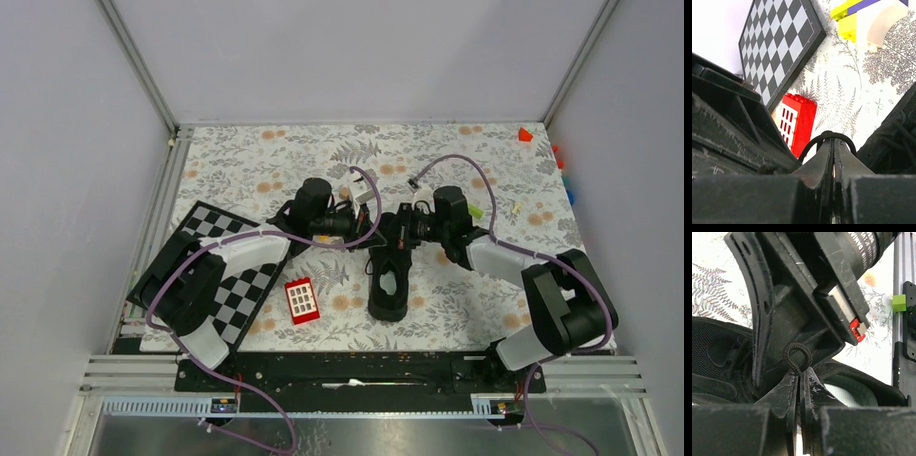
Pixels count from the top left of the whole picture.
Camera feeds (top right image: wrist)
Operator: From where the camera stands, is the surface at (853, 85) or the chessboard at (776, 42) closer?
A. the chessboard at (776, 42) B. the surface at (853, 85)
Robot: B
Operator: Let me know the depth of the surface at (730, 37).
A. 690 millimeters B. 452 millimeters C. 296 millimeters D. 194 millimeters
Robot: A
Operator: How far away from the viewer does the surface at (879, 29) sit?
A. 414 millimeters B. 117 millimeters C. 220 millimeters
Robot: C
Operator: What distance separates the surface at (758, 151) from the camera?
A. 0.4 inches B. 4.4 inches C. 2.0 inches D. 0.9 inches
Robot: B
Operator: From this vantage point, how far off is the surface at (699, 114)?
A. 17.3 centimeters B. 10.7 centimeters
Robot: B
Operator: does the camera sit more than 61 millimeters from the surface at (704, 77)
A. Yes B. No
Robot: A
